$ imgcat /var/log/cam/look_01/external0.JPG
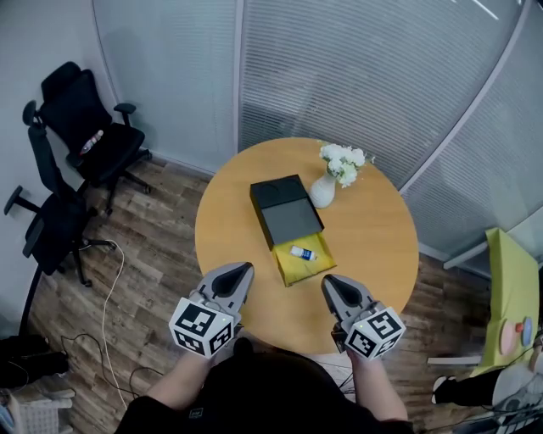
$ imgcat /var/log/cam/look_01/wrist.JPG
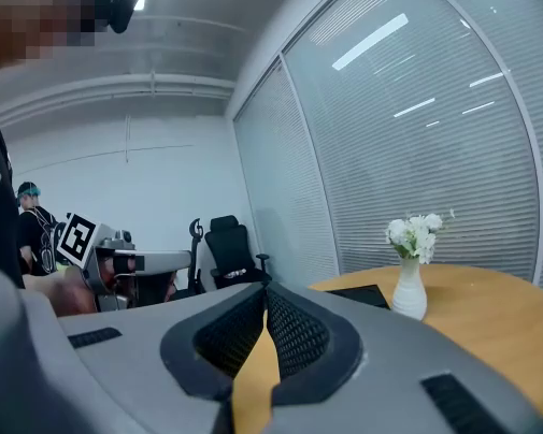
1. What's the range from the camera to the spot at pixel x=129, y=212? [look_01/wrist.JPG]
1.44 metres
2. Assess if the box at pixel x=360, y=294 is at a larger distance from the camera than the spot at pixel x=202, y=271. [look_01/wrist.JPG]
No
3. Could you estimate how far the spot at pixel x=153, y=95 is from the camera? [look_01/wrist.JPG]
1.30 metres
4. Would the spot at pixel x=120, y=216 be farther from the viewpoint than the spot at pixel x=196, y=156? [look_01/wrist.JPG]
No
